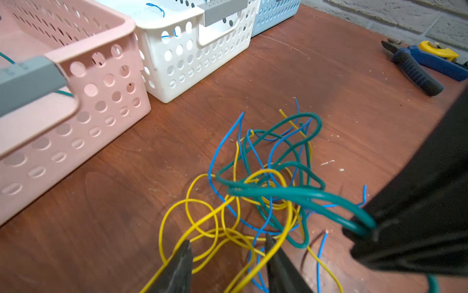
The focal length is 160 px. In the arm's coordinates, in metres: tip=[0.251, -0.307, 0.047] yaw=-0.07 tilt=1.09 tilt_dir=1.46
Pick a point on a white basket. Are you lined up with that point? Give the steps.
White basket: at (184, 49)
Where the gripper would land if lowered vertically: (227, 250)
Offset right in the picture ~ -0.048 m
Offset up in the picture ~ 0.162 m
Picture right, in the arm's axes = (cos(yaw), sin(yaw)) = (cos(-0.07), sin(-0.07)) = (0.998, -0.070)
Picture up, in the arm's axes = (-sin(yaw), cos(yaw)) = (0.070, 0.998)
Move = offset right * picture right + offset up * picture up = -0.048 * (0.998, -0.070) + 0.162 * (0.070, 0.998) = (-0.037, 0.165) m
Goal = tip + move = (0.251, -0.307) + (-0.037, 0.165) = (0.214, -0.142) m
Length of the move = sqrt((-0.037)**2 + 0.165**2) = 0.169 m
Lined up (within 0.02 m)? 0.169 >= 0.02, so no
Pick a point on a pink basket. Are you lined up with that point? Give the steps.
Pink basket: at (59, 129)
Where the gripper would land if lowered vertically: (227, 250)
Offset right in the picture ~ -0.121 m
Offset up in the picture ~ 0.064 m
Picture right, in the arm's axes = (cos(yaw), sin(yaw)) = (cos(-0.07), sin(-0.07)) = (0.998, -0.070)
Picture up, in the arm's axes = (-sin(yaw), cos(yaw)) = (0.070, 0.998)
Move = offset right * picture right + offset up * picture up = -0.121 * (0.998, -0.070) + 0.064 * (0.070, 0.998) = (-0.116, 0.072) m
Goal = tip + move = (0.251, -0.307) + (-0.116, 0.072) = (0.135, -0.235) m
Length of the move = sqrt((-0.116)**2 + 0.072**2) = 0.137 m
Lined up (within 0.02 m)? 0.137 >= 0.02, so no
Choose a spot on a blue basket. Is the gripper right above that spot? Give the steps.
Blue basket: at (275, 11)
Where the gripper would land if lowered vertically: (227, 250)
Offset right in the picture ~ 0.087 m
Offset up in the picture ~ 0.368 m
Picture right, in the arm's axes = (cos(yaw), sin(yaw)) = (cos(-0.07), sin(-0.07)) = (0.998, -0.070)
Picture up, in the arm's axes = (-sin(yaw), cos(yaw)) = (0.070, 0.998)
Move = offset right * picture right + offset up * picture up = 0.087 * (0.998, -0.070) + 0.368 * (0.070, 0.998) = (0.113, 0.361) m
Goal = tip + move = (0.251, -0.307) + (0.113, 0.361) = (0.364, 0.054) m
Length of the move = sqrt(0.113**2 + 0.361**2) = 0.378 m
Lined up (within 0.02 m)? 0.378 >= 0.02, so no
